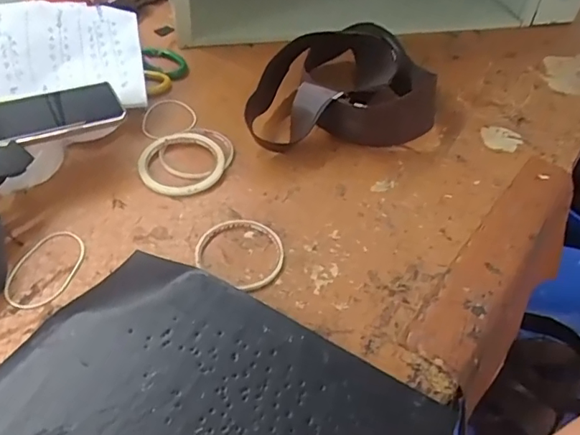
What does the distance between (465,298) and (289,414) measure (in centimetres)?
20.7

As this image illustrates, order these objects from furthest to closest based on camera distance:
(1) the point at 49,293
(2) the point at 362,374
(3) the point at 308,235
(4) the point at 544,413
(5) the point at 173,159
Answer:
(4) the point at 544,413
(5) the point at 173,159
(3) the point at 308,235
(1) the point at 49,293
(2) the point at 362,374

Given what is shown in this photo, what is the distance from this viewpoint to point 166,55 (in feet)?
2.437

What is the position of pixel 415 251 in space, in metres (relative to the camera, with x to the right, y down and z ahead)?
(0.127, 0.034, 0.538)

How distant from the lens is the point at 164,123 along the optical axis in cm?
65.8

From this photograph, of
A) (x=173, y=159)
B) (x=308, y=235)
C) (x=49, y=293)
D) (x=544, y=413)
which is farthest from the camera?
(x=544, y=413)

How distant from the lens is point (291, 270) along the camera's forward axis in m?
0.511

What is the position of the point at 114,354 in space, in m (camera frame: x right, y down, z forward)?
(-0.136, 0.107, 0.415)

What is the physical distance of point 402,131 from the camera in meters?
0.643

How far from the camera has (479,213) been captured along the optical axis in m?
0.574

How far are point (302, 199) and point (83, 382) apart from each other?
0.935 ft

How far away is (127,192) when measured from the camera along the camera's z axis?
568mm

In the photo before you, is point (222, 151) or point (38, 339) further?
point (222, 151)

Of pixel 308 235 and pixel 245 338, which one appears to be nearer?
pixel 245 338

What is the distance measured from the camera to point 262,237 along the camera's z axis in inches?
21.13

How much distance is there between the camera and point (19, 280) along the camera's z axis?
18.95 inches

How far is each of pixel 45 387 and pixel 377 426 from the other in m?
0.246

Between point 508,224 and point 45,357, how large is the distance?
1.487 feet

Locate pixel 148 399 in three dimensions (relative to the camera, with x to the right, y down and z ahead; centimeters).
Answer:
(-10.5, 13.5, 39.5)

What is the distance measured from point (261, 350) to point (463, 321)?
0.187 meters

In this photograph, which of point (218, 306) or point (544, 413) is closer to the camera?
point (218, 306)

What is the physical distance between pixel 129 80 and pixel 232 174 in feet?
0.578

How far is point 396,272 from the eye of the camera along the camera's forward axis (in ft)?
1.695
